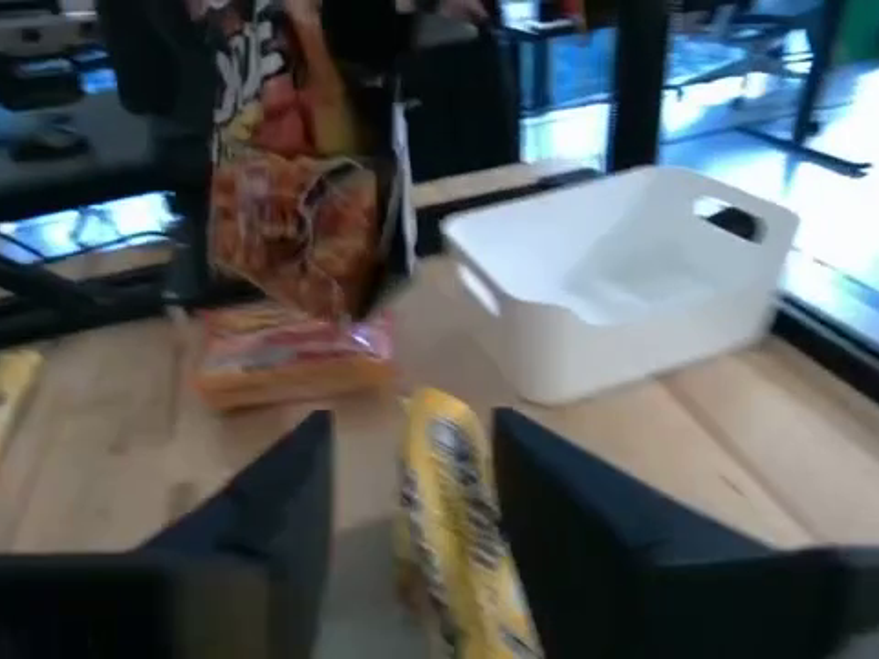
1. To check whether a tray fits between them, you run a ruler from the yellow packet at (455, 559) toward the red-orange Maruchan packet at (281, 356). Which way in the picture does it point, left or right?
left
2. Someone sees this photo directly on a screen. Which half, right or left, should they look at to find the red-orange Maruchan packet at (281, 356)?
left
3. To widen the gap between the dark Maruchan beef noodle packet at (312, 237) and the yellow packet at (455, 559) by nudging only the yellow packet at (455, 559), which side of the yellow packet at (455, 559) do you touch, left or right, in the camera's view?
left
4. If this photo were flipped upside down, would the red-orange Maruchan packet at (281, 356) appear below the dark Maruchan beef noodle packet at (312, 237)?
no
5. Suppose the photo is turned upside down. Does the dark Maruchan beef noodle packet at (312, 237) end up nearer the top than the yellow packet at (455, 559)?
no
